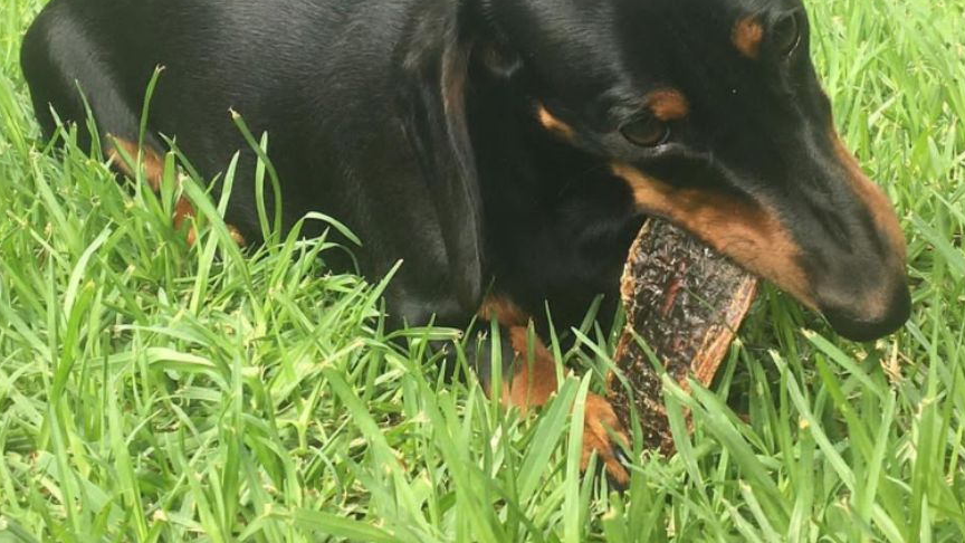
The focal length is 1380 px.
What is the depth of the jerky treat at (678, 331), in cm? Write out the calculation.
Edges: (717, 252), (625, 430)
Real size ≈ 6.1 cm
Apparent size = √((717 - 625)² + (430 - 252)²) = 200 px
Depth = focal length · real size / apparent size = 1380 · 6.1 / 200 = 42.1 cm
